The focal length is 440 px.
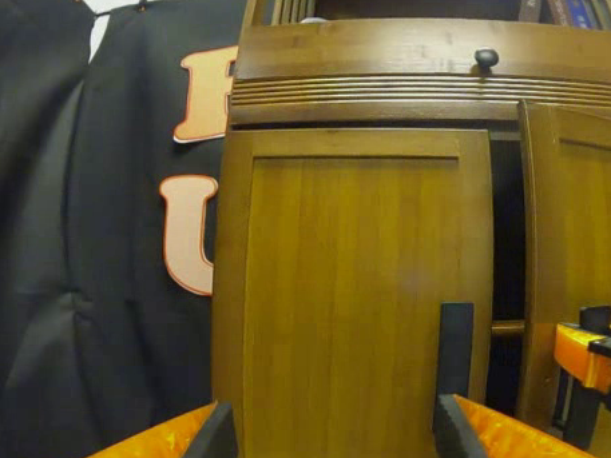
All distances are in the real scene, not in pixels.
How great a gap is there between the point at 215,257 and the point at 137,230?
32.11 inches

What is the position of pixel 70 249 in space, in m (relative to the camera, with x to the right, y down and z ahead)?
(-0.644, 0.067, 1.043)

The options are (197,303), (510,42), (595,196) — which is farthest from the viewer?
(197,303)

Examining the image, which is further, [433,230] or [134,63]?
[134,63]

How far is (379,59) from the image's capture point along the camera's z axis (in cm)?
38.0

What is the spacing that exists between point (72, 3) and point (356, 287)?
4.590 ft

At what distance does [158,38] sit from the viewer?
3.764 ft

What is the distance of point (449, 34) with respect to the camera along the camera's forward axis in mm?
367

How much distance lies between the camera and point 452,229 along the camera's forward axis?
0.34 meters

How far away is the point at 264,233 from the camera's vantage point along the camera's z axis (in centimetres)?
37.6

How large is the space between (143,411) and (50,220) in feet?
2.14

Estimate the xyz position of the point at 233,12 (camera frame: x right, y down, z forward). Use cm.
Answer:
(-22.3, -71.7, 109.7)

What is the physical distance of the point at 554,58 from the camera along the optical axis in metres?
0.33

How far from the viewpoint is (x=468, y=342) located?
309 millimetres

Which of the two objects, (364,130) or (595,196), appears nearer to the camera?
(595,196)

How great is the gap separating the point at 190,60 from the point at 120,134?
308 mm

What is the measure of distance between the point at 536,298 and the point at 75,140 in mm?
1223

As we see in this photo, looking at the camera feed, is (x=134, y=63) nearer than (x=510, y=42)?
No

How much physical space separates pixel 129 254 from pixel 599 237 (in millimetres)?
1099

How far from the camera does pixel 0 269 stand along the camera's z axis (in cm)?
87.8

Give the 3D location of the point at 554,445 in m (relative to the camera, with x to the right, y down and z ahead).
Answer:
(0.069, 0.072, 0.092)

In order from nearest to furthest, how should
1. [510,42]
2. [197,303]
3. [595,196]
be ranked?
[595,196] < [510,42] < [197,303]

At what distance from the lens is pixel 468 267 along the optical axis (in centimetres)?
33.1
